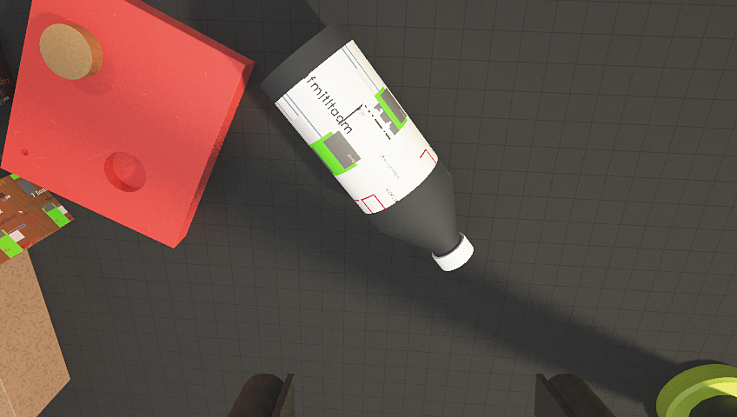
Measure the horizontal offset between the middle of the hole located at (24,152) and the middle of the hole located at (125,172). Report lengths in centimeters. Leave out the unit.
8.0
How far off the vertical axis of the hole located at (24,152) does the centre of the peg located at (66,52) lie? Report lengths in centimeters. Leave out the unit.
9.8
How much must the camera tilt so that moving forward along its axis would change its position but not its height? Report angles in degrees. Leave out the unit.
67
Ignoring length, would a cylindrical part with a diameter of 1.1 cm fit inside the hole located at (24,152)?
no
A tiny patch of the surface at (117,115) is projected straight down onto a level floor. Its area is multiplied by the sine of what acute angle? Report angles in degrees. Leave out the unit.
90
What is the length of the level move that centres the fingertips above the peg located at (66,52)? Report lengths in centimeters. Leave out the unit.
24.3
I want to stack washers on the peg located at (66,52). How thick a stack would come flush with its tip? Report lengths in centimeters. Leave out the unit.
1.2
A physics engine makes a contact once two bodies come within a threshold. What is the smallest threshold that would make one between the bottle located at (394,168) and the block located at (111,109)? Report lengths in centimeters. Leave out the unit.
1.9
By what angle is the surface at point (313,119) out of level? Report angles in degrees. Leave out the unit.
22
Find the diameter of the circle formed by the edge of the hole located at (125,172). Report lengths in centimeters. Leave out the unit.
3.4
